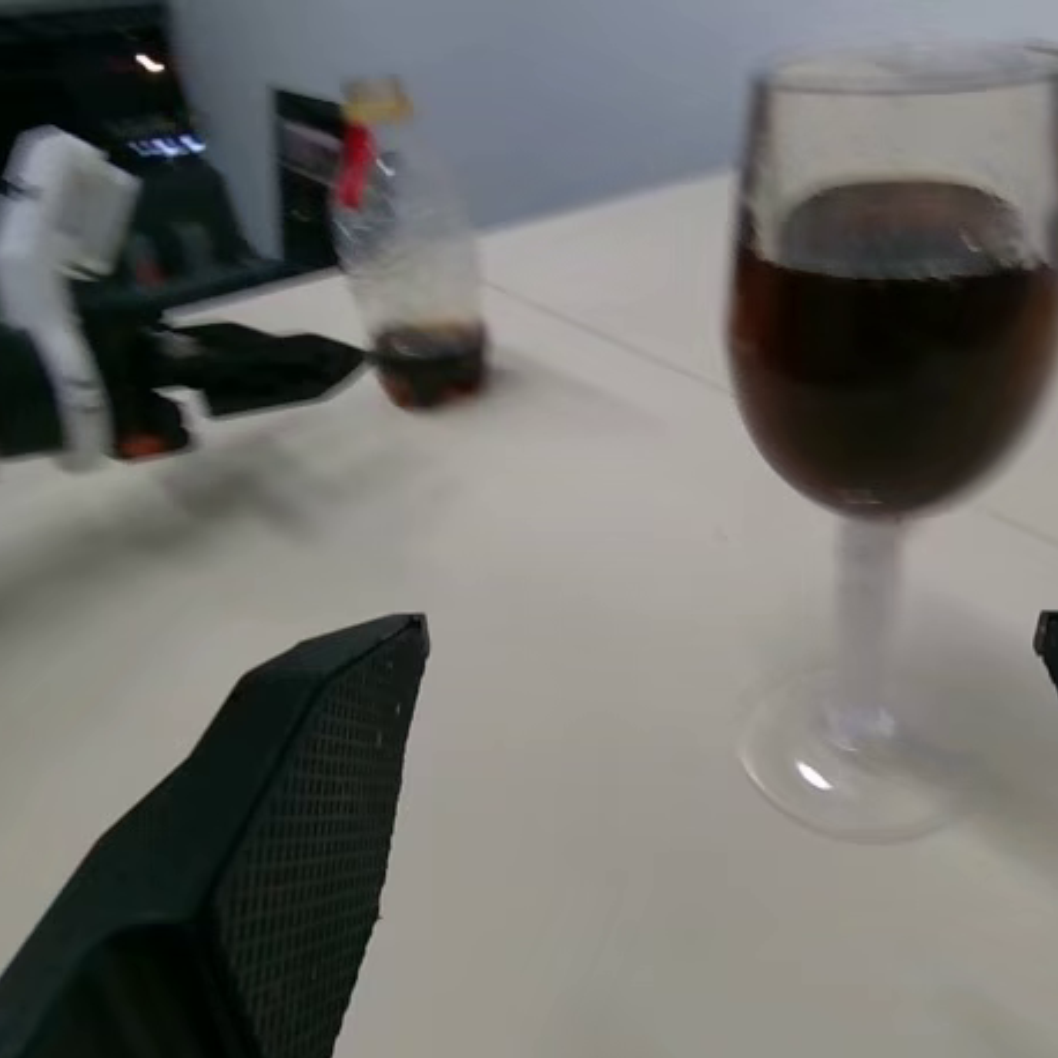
Along the viewing direction, how far away is the bottle?
A) 86.5 centimetres
B) 179.0 centimetres
C) 41.8 centimetres
D) 20.2 centimetres
C
Tell me how wide the bottle is.
A) 3.8 centimetres
B) 6.3 centimetres
B
how long is the bottle actually, not in the image
A) 14.9 centimetres
B) 7.2 centimetres
A
Between the drink at pixel <897, 333> and the bottle at pixel <405, 236>, what's the distance?
A) 32.2 centimetres
B) 66.8 centimetres
A
depth from camera for the stem
A) 42.4 centimetres
B) 68.6 centimetres
C) 16.2 centimetres
D) 26.2 centimetres
D
How far back from the lens is the drink at pixel <897, 333>?
A) 15.8 centimetres
B) 27.9 centimetres
A
